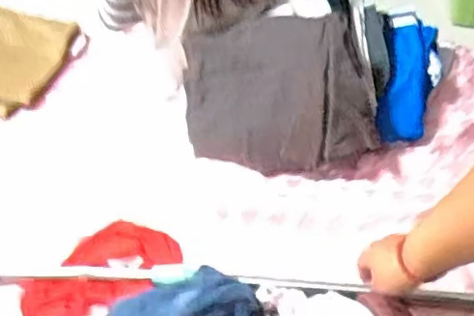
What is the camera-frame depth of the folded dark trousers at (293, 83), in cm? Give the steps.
Opposite edges: (185, 94), (375, 94)
Physical size across the view ≈ 29.9 cm
Size in pixels = 375 − 185 = 190 px
Focal length ≈ 560 px
Depth = focal length × physical size / size in pixels = 560 × 29.9 / 190 = 88.1 cm
